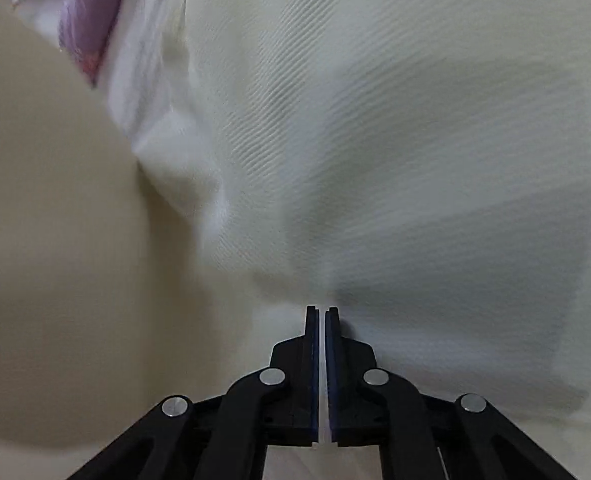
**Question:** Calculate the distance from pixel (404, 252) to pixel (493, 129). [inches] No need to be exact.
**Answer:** Around 2 inches.

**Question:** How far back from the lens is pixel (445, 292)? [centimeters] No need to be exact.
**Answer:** Around 10 centimeters.

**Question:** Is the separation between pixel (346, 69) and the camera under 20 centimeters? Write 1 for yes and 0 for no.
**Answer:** 1

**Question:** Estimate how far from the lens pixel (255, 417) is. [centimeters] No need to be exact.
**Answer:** Around 7 centimeters.

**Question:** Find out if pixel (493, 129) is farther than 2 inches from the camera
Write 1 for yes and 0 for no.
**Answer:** 1

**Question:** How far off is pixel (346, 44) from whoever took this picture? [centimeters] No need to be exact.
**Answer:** Around 10 centimeters.

